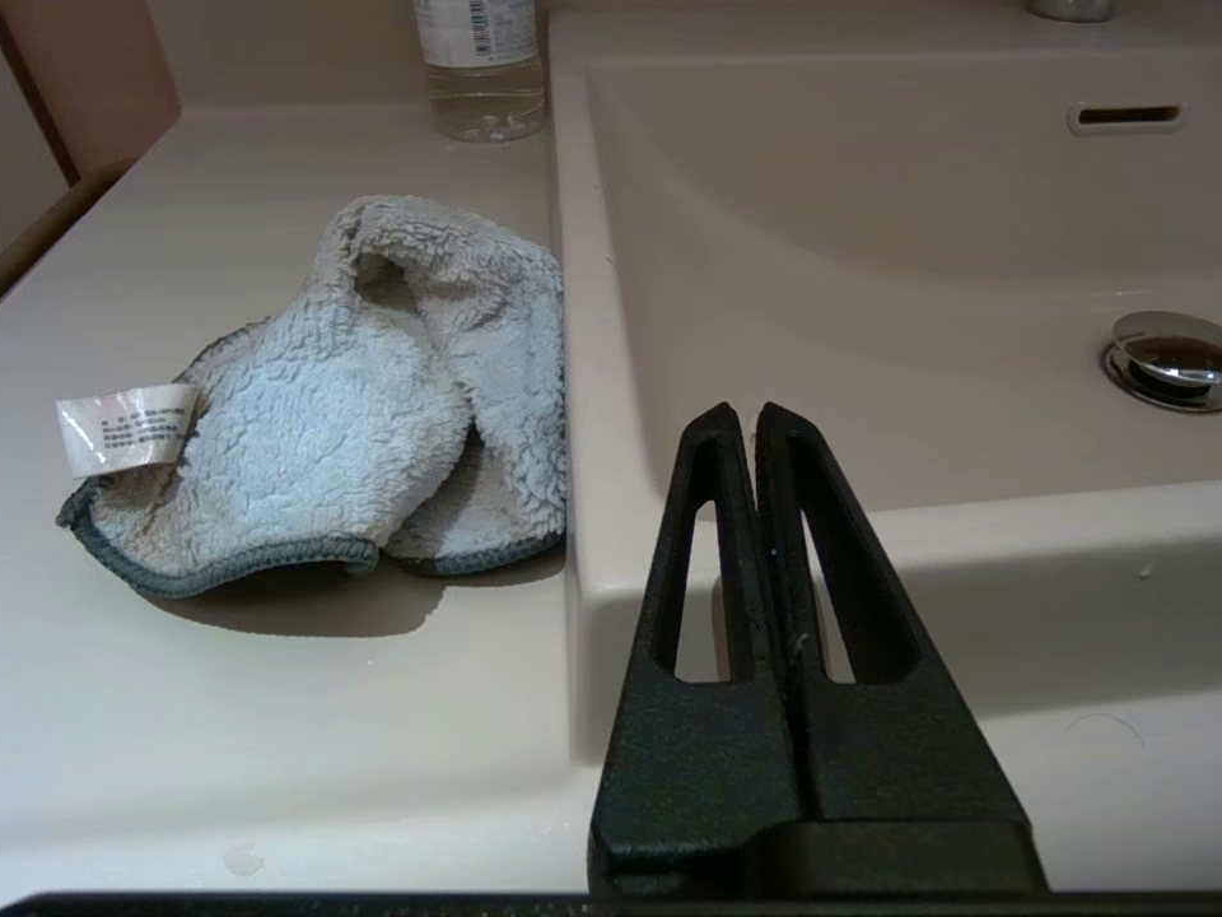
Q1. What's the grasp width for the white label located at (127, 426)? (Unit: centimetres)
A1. It measures about 2.0 centimetres.

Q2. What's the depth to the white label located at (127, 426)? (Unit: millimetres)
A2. The depth is 205 millimetres.

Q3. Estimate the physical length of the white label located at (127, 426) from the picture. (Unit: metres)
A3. Roughly 0.030 metres at its longest.

